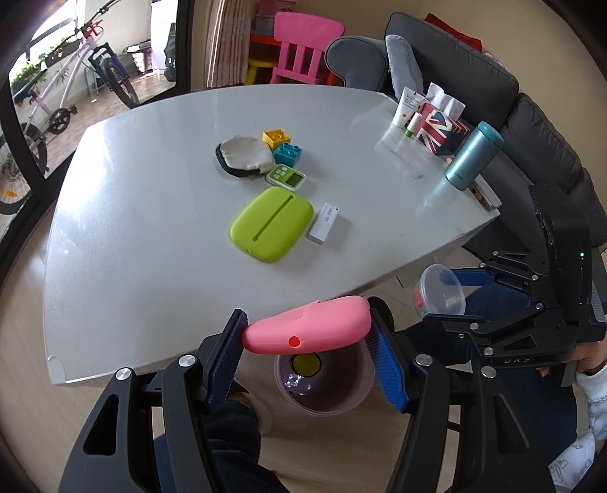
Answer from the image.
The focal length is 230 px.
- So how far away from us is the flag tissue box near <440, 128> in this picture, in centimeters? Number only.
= 42.0
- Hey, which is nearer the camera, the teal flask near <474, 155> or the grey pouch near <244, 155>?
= grey pouch
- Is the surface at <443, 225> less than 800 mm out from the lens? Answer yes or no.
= yes
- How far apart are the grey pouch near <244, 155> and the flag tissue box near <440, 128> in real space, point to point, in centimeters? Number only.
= 44.9
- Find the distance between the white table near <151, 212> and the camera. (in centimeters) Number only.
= 23.9
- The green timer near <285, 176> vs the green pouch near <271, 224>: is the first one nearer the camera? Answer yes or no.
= no
